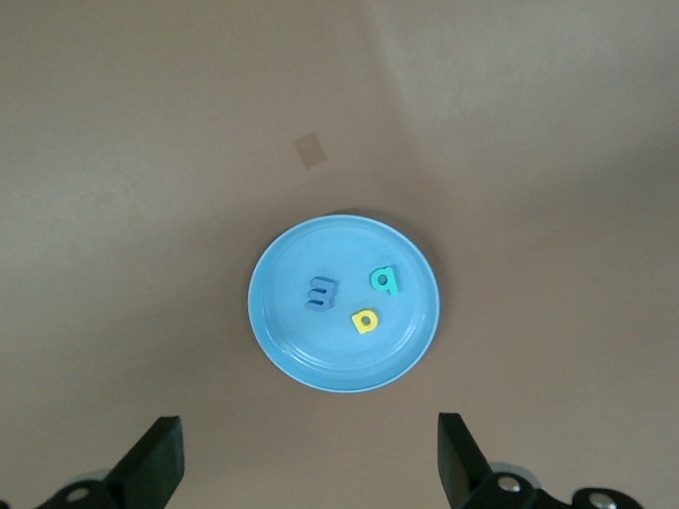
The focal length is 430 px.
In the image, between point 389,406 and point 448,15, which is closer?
point 448,15

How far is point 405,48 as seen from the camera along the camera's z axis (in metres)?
0.402

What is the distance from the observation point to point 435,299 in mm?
442

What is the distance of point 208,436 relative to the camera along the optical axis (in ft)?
1.724

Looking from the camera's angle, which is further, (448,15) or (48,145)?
(48,145)

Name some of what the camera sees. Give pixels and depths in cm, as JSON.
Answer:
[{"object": "blue plate", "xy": [296, 348], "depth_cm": 47.7}]

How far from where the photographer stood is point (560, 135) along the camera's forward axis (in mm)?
415

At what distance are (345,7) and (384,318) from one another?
30.8cm

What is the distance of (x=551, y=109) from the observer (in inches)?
16.13

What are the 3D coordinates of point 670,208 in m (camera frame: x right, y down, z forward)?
(0.331, -0.046, 0.428)

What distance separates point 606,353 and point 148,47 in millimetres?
571

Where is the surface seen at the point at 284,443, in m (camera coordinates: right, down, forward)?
(-0.067, 0.232, 0.523)

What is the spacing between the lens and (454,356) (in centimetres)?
48.1

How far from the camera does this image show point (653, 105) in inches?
15.91

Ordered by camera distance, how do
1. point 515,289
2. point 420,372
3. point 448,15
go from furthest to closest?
point 420,372 > point 515,289 > point 448,15

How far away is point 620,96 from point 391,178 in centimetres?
22.7

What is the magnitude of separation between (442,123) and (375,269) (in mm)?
159

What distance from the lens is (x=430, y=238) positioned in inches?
17.61
